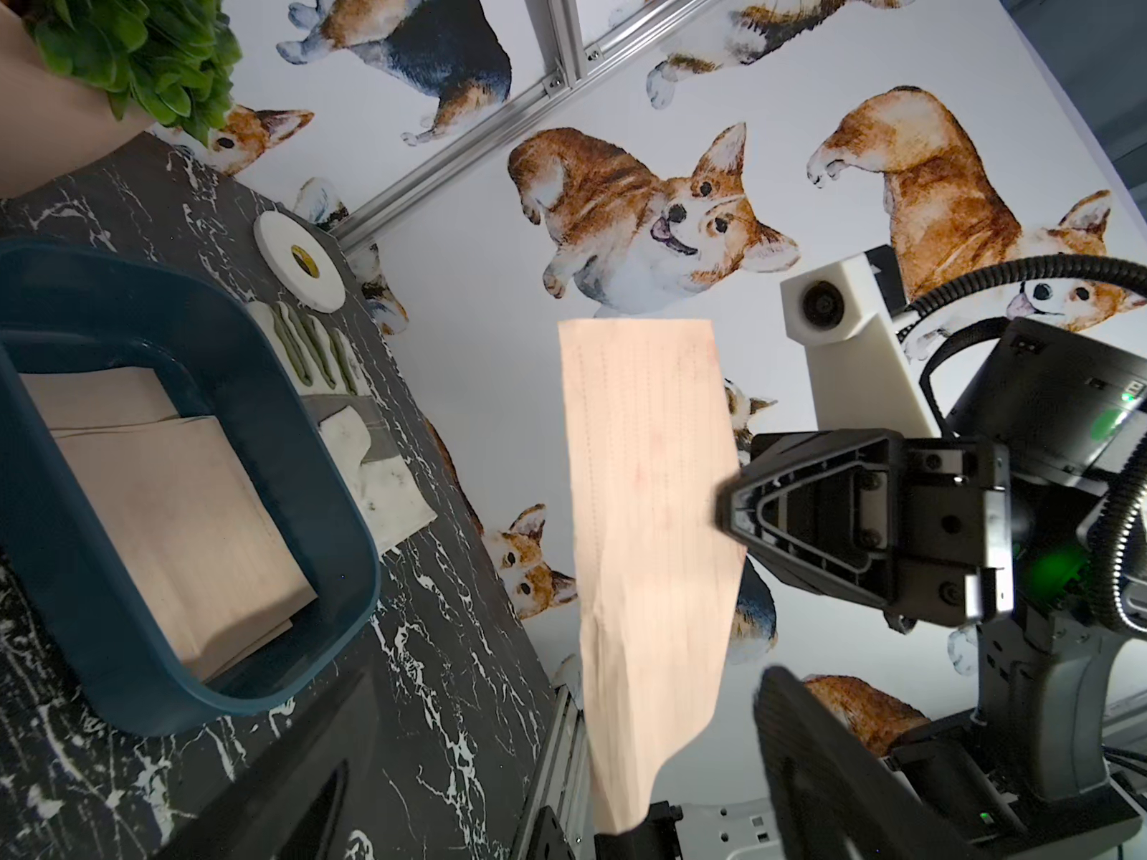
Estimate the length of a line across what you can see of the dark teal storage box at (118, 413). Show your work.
Real span ≈ 23.6 cm
Opposite edges: (25, 239), (275, 706)
Apparent span = sqrt((275 - 25)^2 + (706 - 239)^2) = 530 px
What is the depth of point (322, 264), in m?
0.611
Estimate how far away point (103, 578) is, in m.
0.197
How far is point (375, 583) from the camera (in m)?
0.335
